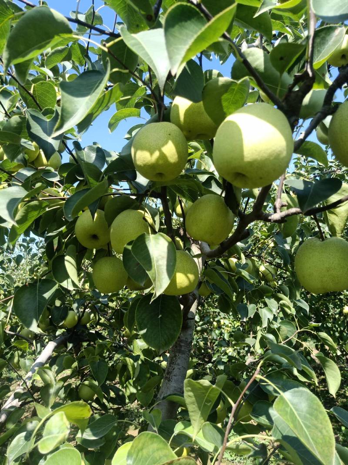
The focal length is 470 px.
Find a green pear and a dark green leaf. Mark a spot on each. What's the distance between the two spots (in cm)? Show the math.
Green pear: pixel (253, 146), depth ≈ 50.3 cm
Dark green leaf: pixel (159, 320), depth ≈ 73.9 cm
Difference across the image ≈ 25.6 cm
Depth difference = 73.9 − 50.3 = 23.6 cm
Straight-line distance = √(difference across the image² + depth difference²) = √(25.6² + 23.6²) = 34.8 cm
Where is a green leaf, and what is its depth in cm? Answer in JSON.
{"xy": [80, 97], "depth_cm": 53.7}
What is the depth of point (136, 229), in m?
0.697
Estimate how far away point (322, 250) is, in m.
0.738
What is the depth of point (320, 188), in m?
0.620
